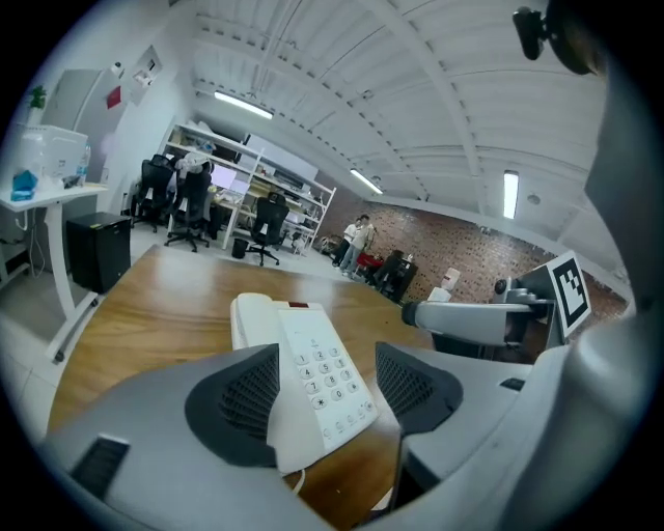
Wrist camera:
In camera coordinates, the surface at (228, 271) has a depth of 0.39 m.
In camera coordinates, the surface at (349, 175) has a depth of 4.18 m.
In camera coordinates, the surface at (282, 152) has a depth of 4.77 m.
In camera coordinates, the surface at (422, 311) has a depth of 0.11 m.
